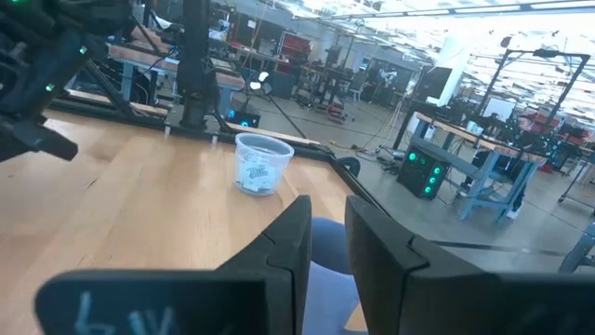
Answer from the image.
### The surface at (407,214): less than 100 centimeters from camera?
no

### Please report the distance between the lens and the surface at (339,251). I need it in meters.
About 0.309 meters.

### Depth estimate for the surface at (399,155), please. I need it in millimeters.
4023 millimeters.

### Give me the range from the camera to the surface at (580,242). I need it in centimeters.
240.5 centimeters, roughly.

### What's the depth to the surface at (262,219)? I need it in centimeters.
Estimated at 45.8 centimeters.

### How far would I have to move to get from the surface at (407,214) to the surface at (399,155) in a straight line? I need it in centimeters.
That's roughly 136.3 centimeters.

